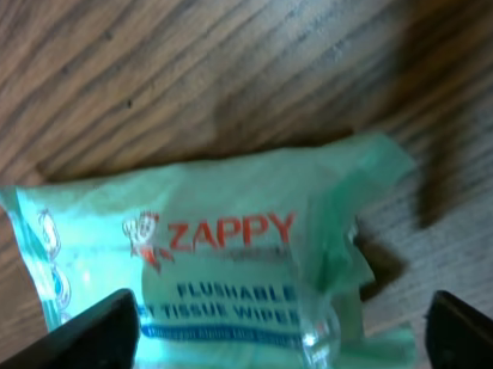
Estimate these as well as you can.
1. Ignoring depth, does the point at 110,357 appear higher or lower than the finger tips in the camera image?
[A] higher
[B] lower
[B]
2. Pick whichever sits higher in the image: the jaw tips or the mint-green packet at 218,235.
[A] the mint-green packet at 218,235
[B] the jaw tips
[A]
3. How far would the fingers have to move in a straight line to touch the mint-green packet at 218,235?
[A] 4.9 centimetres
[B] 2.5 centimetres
[B]
